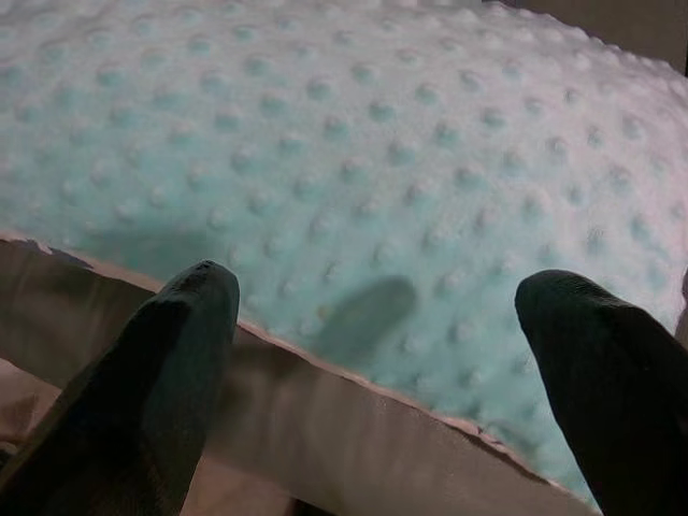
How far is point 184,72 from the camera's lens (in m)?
0.152

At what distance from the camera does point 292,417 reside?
0.869 feet

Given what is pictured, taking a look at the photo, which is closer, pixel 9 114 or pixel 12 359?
pixel 9 114

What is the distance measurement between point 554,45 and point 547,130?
0.148 ft

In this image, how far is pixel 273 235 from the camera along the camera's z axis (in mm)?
151

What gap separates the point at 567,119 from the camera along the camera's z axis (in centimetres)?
16.4

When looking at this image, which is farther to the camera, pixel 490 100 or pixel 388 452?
pixel 388 452

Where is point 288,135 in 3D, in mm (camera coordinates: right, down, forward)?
(-20, -41, 150)

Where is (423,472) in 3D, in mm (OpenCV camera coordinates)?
(46, 130, 262)

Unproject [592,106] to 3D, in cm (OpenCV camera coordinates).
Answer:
(9.6, -5.8, 16.9)

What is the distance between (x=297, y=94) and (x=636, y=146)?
13.0cm

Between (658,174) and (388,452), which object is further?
(388,452)

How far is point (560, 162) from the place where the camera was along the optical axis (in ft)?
0.515

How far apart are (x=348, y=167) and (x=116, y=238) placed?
86 millimetres

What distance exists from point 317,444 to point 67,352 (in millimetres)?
172

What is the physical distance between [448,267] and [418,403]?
56 millimetres

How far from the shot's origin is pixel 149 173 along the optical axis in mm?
147

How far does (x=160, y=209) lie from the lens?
0.149 metres

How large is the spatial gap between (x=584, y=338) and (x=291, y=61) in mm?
132

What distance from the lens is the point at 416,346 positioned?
15.4 centimetres

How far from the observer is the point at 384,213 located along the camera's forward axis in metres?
0.151
